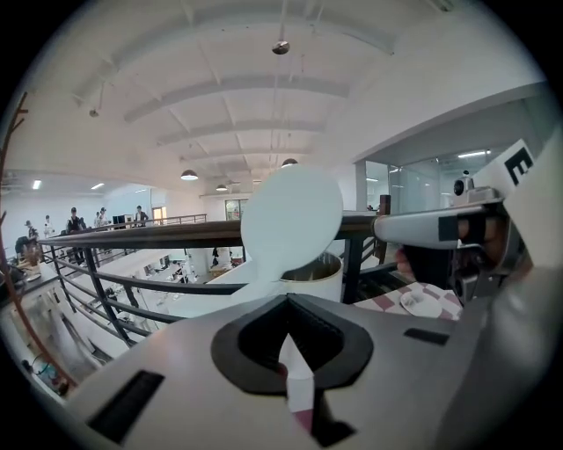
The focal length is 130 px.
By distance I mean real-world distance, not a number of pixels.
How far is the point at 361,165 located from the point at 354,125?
3.328 ft

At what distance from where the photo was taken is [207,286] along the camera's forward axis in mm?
418

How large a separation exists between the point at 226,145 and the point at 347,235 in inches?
210.78

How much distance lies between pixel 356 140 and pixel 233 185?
5141 millimetres

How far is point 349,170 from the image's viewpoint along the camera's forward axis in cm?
305.0

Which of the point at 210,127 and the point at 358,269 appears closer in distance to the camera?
the point at 358,269

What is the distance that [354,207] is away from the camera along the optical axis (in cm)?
311.4

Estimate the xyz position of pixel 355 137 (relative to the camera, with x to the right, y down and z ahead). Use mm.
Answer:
(1542, -1939, 2315)

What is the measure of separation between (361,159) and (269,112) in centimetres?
264.0

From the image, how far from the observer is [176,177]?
4.076 metres

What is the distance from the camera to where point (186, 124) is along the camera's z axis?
2.731 metres

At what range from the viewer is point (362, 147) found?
220.0cm

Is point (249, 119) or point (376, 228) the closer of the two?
point (376, 228)

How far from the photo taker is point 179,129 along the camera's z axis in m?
2.826

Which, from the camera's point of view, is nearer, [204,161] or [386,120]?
[386,120]

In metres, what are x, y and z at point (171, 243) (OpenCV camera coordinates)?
(-0.363, 0.050, 0.356)

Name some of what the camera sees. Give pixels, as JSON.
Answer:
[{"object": "dark curved handrail", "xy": [133, 235]}, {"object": "white cylindrical kettle", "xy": [318, 279]}]

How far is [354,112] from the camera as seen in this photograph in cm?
209.8
